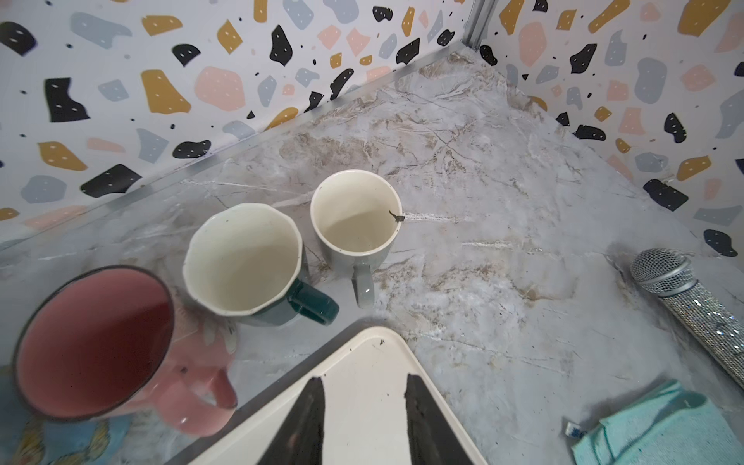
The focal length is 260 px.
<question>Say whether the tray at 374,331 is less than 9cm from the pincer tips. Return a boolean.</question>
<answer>false</answer>
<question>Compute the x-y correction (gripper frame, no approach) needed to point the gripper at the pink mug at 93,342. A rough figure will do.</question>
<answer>The gripper should go 20cm left and 6cm down.</answer>
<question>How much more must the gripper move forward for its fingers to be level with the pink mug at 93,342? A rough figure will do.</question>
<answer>8cm in the pointing direction.</answer>
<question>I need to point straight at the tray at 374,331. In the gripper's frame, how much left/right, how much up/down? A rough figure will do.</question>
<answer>The gripper should go 1cm right and 12cm down.</answer>
